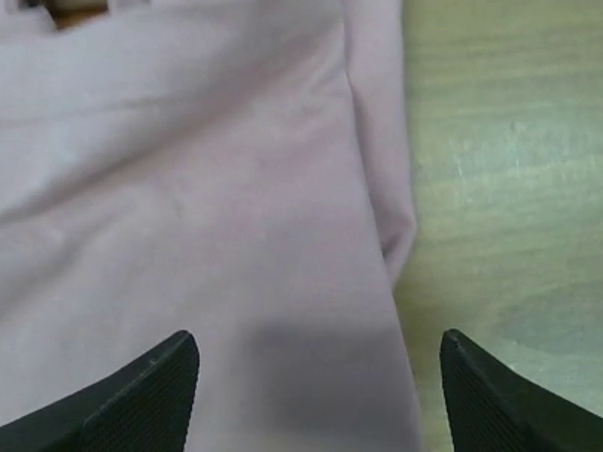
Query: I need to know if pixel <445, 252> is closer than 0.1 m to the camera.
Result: No
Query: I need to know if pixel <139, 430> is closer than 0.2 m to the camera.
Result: Yes
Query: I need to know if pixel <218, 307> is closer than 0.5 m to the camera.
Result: Yes
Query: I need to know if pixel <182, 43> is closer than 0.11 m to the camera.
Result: No
